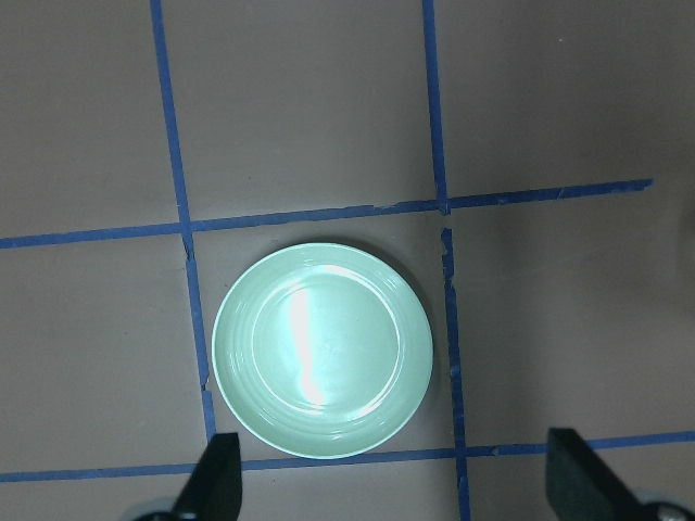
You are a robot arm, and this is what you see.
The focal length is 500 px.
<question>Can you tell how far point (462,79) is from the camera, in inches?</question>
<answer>17.7 inches</answer>
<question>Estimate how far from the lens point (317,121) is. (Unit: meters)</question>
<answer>0.460 meters</answer>
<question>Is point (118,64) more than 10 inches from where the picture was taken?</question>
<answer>yes</answer>
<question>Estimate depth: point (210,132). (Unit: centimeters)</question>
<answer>46.6 centimeters</answer>
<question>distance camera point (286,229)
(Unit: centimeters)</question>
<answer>47.4 centimeters</answer>
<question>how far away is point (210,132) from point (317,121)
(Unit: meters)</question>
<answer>0.101 meters</answer>
